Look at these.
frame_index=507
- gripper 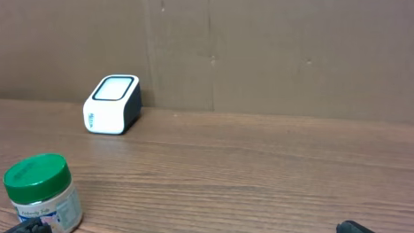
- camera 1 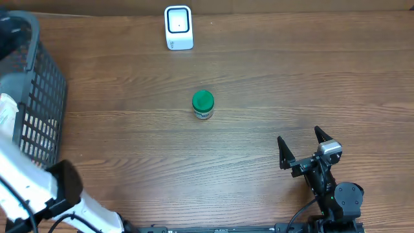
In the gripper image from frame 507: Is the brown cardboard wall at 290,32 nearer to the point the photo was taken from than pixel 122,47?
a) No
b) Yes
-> b
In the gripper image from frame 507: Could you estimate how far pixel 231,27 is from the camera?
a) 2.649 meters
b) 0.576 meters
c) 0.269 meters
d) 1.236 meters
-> b
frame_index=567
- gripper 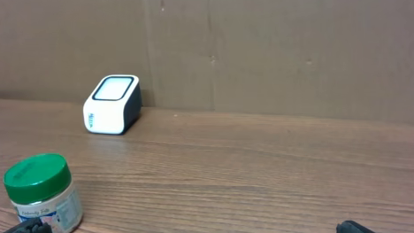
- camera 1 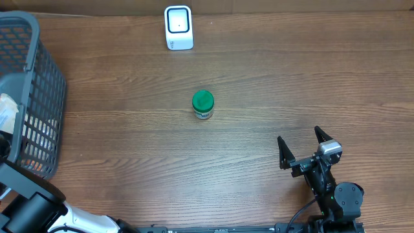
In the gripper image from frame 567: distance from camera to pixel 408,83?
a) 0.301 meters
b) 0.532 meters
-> b
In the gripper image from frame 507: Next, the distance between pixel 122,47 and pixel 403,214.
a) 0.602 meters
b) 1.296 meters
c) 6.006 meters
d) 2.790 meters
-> a
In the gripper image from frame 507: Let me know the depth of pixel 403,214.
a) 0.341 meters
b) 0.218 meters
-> a
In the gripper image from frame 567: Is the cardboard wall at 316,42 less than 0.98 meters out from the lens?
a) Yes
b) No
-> a
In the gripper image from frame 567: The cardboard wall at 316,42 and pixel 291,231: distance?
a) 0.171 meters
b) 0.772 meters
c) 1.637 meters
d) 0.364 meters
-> d
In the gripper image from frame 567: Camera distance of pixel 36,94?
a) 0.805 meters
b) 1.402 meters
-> a
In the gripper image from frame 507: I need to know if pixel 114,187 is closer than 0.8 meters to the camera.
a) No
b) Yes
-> b
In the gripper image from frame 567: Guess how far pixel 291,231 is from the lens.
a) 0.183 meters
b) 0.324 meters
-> b
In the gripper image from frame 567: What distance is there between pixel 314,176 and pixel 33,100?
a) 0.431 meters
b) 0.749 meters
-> b
